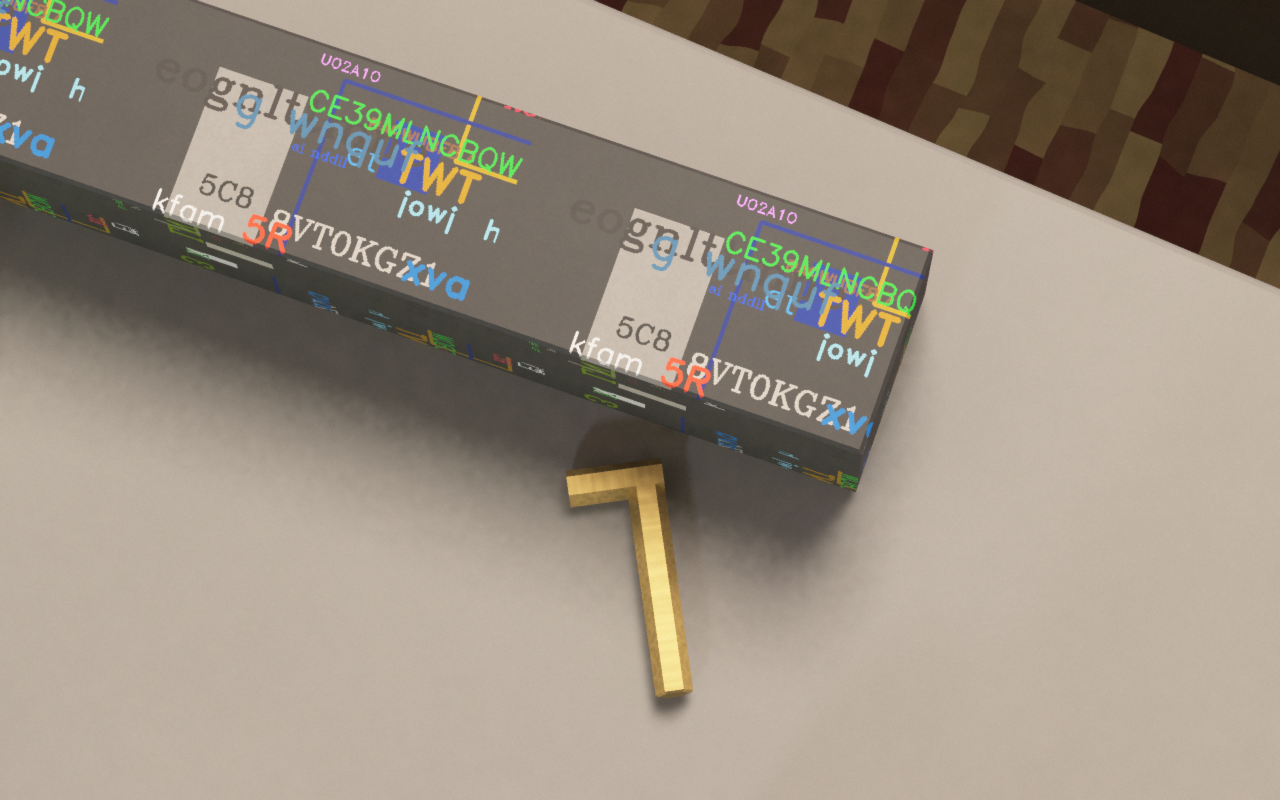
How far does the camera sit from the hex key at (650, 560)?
101.8 centimeters.
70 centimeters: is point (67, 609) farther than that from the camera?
Yes.
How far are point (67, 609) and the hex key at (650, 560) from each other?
11.7 centimeters.
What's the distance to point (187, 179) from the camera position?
100.1 centimeters.
